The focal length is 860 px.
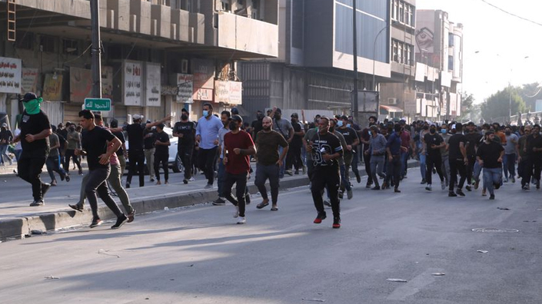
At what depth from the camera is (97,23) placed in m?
20.6

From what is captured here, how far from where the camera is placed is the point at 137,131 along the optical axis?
61.7ft

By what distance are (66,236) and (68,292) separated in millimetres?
4264

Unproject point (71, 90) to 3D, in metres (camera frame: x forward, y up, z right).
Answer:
(35.62, 2.52, -8.25)

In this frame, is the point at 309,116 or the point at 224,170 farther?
the point at 309,116

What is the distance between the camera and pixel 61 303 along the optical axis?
701cm

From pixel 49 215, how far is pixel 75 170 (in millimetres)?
17938

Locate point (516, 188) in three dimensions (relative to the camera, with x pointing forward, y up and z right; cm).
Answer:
(2378, -101, 676)

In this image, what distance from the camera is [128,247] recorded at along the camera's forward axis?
1048 cm

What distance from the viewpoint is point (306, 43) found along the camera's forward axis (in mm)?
61998

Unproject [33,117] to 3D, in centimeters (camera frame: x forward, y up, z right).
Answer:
(1349, 53, -371)

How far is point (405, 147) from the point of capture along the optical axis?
23.5m

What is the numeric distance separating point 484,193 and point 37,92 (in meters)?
19.7

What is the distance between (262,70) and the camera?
191 ft

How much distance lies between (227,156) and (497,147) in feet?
28.5

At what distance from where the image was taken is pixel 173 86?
42.8 meters

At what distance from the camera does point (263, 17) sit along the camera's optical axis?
162 ft

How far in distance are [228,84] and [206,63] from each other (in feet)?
10.1

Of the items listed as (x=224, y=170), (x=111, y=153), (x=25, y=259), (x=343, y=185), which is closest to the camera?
(x=25, y=259)

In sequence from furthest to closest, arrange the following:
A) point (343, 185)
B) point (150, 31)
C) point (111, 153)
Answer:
point (150, 31), point (343, 185), point (111, 153)

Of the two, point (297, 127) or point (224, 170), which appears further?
point (297, 127)

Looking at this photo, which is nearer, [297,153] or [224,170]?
[224,170]

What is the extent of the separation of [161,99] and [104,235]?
3119cm
